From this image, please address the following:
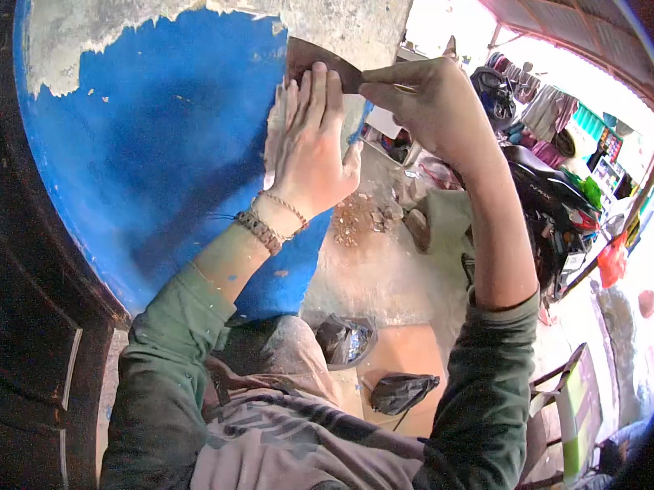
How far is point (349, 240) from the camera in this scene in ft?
3.90

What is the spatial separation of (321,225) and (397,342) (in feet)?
2.29

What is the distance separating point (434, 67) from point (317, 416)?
0.43 m

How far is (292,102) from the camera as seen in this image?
0.793 feet

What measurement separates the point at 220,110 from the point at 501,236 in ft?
1.19

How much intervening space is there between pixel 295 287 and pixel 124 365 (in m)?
0.50

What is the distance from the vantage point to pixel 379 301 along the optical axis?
3.394ft

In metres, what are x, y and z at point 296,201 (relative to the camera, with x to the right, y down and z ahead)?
(-0.029, -0.041, 0.233)

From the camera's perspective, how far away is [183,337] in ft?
0.66

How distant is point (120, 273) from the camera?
49.6 cm

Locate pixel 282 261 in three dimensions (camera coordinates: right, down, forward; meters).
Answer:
(-0.098, 0.037, 0.548)

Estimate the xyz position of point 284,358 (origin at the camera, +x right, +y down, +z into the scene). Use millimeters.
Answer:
(-101, 283, 576)

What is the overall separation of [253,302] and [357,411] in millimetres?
516

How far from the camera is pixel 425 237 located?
132.1cm

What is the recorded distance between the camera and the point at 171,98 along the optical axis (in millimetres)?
285

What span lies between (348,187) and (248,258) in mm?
118

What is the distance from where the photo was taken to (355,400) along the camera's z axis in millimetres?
749

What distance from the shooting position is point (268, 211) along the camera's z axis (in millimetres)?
227
